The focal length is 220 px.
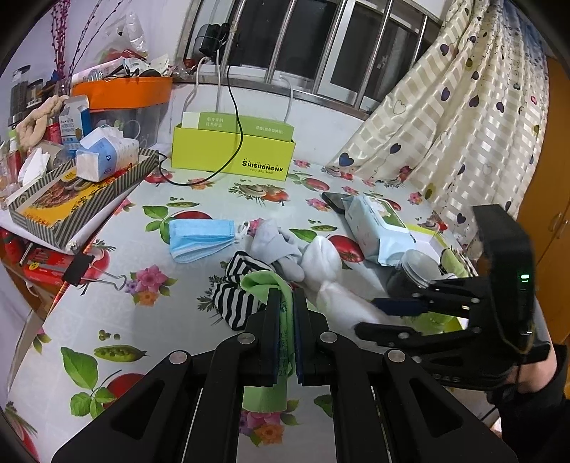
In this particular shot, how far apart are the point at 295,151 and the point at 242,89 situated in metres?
0.26

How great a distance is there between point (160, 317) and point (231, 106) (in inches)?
23.08

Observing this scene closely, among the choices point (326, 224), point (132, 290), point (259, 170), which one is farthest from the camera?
point (259, 170)

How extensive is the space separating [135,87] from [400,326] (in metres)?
0.61

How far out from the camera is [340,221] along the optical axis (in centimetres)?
41.6

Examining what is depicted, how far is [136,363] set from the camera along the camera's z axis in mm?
136

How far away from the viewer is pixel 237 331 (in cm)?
19.4

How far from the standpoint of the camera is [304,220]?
385 millimetres

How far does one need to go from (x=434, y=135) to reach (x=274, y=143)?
55.3 centimetres

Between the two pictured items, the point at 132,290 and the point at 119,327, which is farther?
the point at 132,290

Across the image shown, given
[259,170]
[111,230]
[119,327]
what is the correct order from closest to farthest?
1. [119,327]
2. [111,230]
3. [259,170]

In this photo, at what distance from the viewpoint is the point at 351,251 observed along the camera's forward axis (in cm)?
34.5

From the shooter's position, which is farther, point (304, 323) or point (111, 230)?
point (111, 230)

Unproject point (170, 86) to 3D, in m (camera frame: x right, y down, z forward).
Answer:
(-0.317, -0.429, 0.442)

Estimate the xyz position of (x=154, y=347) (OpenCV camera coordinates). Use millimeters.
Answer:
(-117, 97, 155)

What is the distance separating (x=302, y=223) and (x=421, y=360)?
29.1 cm

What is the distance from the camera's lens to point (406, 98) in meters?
0.50

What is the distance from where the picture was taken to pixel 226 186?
1.363ft

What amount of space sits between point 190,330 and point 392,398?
18.3 cm

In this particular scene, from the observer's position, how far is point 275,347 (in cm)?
7.6

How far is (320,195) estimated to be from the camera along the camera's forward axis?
49.6 centimetres

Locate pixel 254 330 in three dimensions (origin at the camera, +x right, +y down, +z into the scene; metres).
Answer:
(-0.012, 0.038, 0.086)

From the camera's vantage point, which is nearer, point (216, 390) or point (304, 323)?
point (216, 390)
